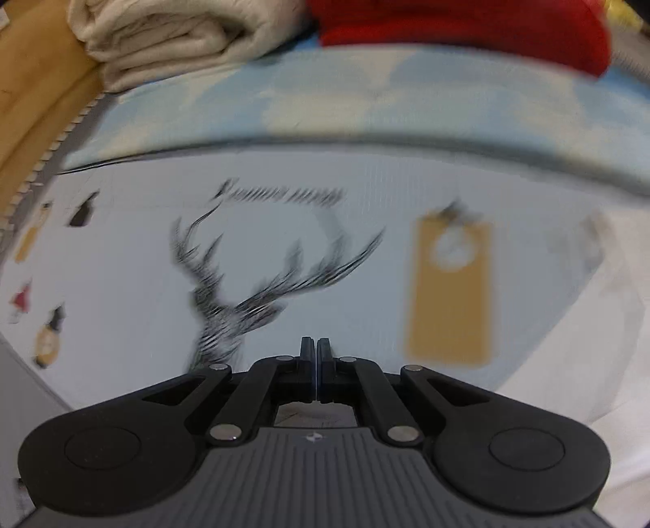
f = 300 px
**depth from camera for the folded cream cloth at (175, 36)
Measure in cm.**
About 43.2cm.

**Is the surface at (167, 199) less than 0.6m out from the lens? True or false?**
True.

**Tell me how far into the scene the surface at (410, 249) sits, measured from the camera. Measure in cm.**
About 21.7cm.

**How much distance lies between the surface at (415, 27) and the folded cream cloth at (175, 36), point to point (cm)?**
About 47.0cm.

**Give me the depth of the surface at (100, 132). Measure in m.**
About 0.448m.

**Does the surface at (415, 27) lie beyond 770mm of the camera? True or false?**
False.

